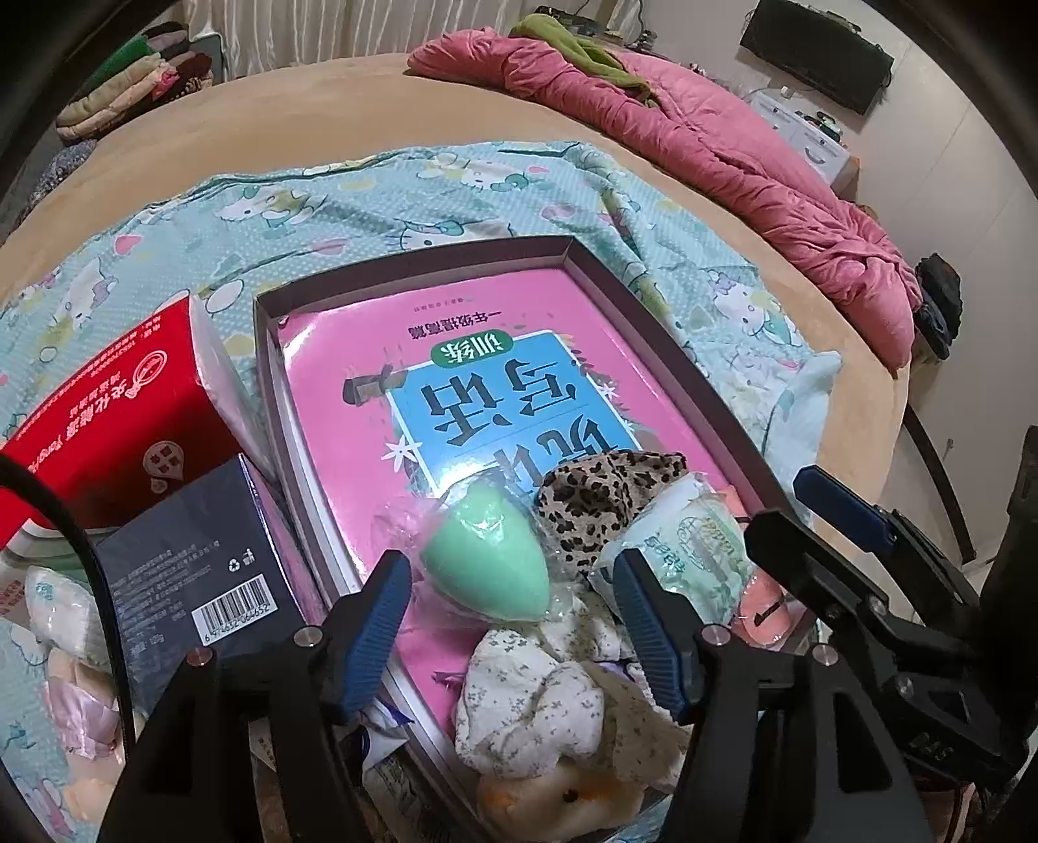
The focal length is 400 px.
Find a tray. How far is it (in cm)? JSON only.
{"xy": [414, 270], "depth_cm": 22.8}
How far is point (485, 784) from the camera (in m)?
0.103
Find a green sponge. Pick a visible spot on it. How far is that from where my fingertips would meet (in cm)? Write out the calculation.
Where the fingertips would meet: pixel (514, 557), depth ≈ 13.1 cm
Green sponge: pixel (488, 557), depth ≈ 12.7 cm
Ahead = object depth - fingertip depth = 12.7 - 13.1 = -0.4 cm
Right of the fingertips ≈ -0.9 cm
Down from the fingertips ≈ -0.1 cm
Straight-line distance = √(ahead² + right² + down²) = √((-0.4)² + (-0.9)² + (-0.1)²) = 1.0 cm
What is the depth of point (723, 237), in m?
0.429
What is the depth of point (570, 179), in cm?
39.7
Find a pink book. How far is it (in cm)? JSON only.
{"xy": [467, 364], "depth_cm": 21.9}
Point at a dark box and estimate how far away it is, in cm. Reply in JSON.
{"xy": [189, 570], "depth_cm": 8.7}
